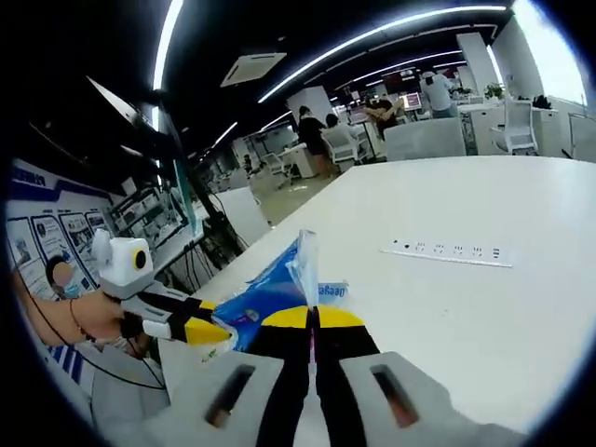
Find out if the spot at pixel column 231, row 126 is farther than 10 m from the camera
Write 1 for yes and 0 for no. 0
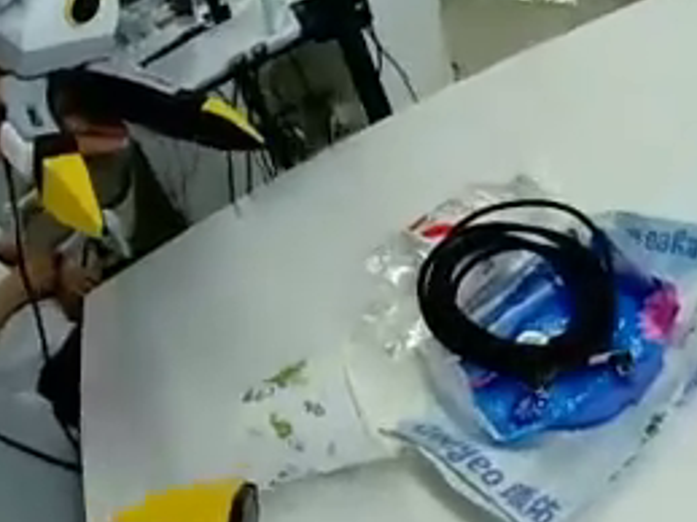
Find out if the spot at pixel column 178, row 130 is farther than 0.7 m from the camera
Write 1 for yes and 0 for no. 0
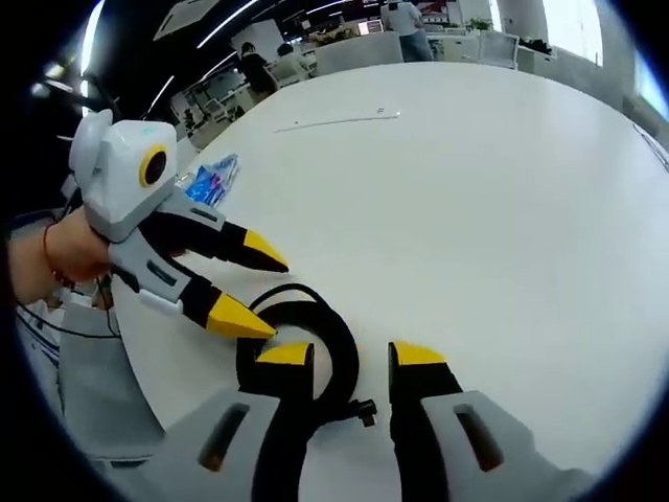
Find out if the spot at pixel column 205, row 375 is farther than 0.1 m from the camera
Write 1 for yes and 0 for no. 1
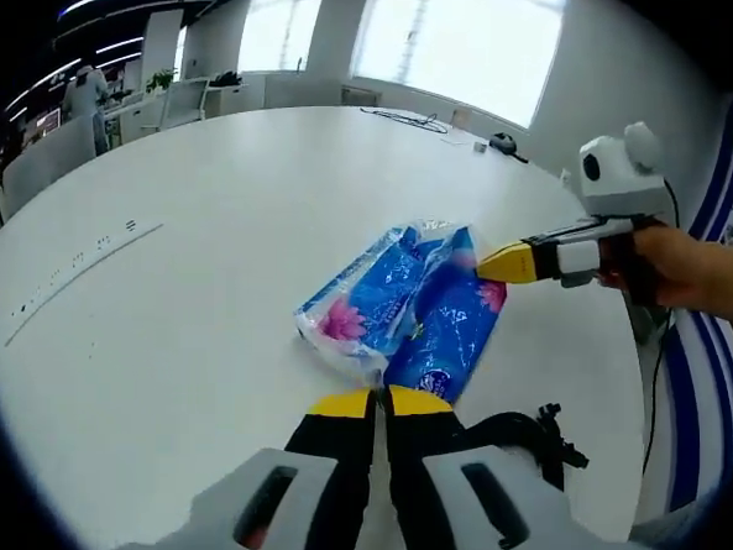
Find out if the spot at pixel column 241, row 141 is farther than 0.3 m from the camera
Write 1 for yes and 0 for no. 1
